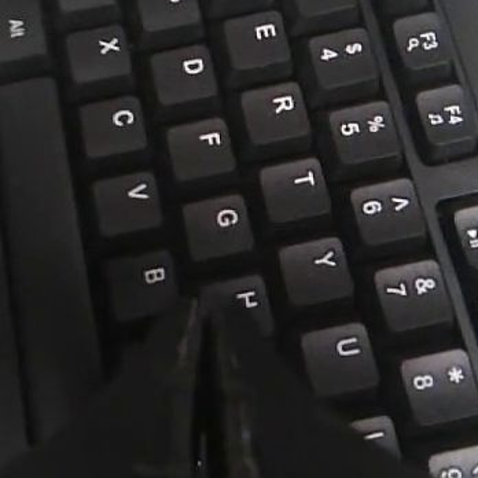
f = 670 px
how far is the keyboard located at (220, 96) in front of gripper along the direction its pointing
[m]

0.061 m forward.

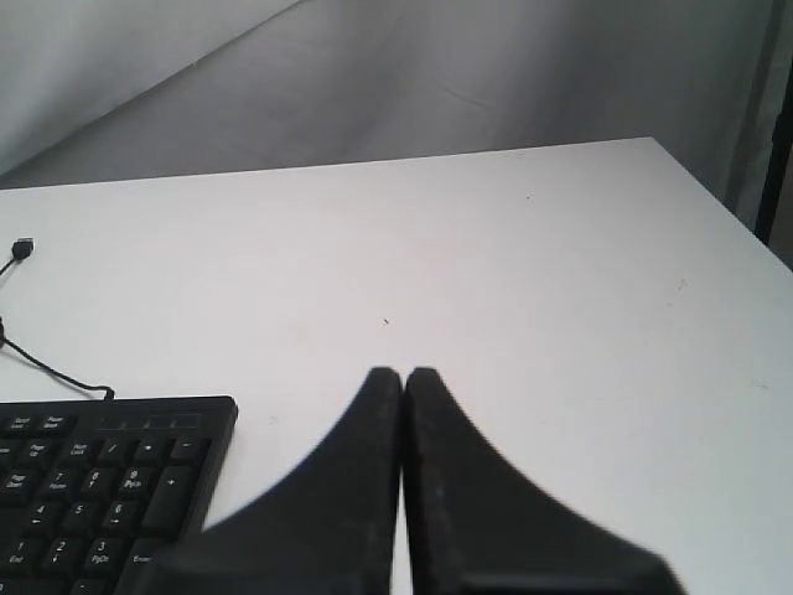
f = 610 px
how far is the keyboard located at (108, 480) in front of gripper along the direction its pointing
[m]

0.145 m forward.

